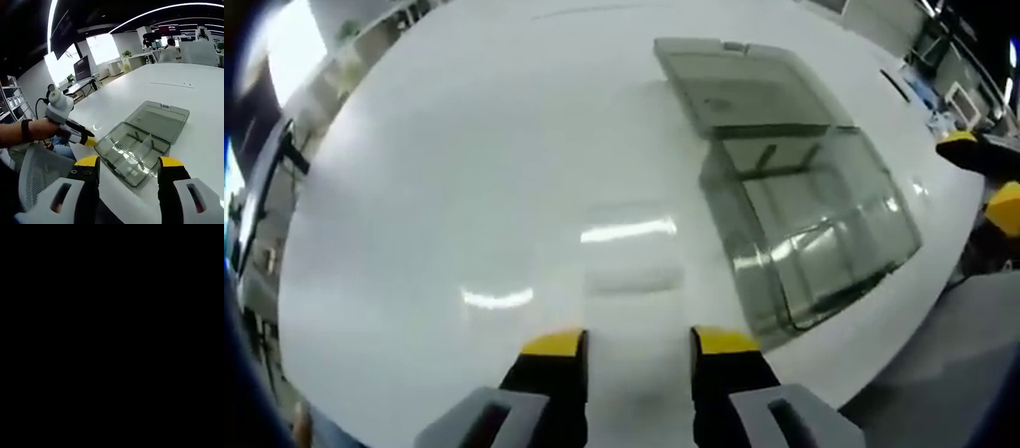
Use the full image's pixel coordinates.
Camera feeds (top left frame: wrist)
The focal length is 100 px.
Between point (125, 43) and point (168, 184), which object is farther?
point (125, 43)

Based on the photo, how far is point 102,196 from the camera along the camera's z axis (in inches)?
6.61

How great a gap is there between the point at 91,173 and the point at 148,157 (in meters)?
0.183

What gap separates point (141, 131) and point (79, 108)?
55.3 cm

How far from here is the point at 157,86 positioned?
1.663ft

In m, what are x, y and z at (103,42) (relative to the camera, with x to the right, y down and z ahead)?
(-0.568, -3.645, 4.260)

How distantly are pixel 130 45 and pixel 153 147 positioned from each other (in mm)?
6353

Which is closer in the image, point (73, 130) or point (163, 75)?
point (73, 130)

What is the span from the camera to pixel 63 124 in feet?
0.771

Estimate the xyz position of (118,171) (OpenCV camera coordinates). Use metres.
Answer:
(0.009, 0.117, 0.171)

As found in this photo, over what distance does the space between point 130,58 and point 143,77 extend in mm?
3567

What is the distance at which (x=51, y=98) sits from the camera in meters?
0.201

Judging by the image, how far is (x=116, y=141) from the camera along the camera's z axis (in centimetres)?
29.5

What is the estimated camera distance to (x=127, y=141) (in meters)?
0.281

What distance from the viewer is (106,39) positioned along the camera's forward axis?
13.961ft

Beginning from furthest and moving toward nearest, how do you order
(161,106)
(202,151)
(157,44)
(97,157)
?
(157,44) → (161,106) → (202,151) → (97,157)

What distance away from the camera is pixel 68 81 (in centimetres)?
256.3
